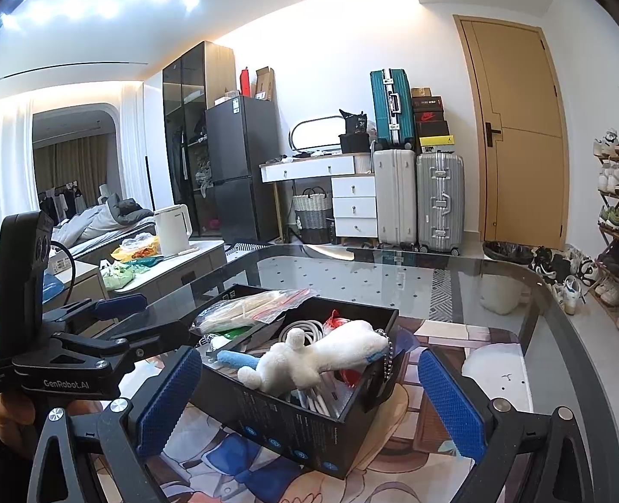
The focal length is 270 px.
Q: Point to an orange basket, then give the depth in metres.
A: I don't see any orange basket in this image.
